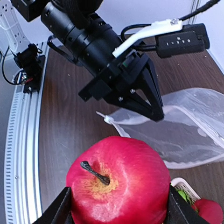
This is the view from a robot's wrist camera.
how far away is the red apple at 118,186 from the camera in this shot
It's 75 mm away.
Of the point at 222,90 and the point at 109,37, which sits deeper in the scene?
The point at 222,90 is further.
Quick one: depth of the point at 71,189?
85 mm, roughly.
